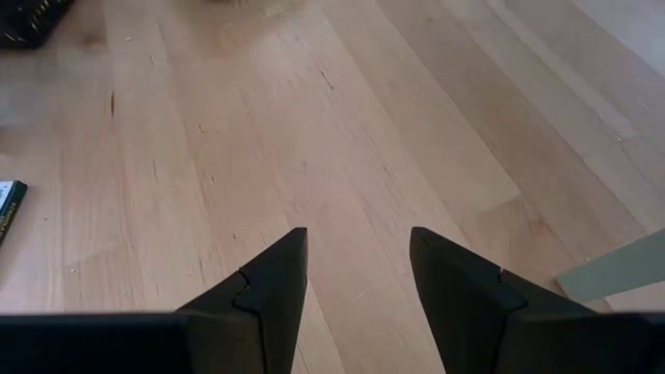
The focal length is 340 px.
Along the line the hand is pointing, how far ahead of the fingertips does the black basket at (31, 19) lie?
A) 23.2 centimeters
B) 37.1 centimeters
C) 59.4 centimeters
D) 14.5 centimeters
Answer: A
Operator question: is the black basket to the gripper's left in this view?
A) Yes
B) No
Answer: A
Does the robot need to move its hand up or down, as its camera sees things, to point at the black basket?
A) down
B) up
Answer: B
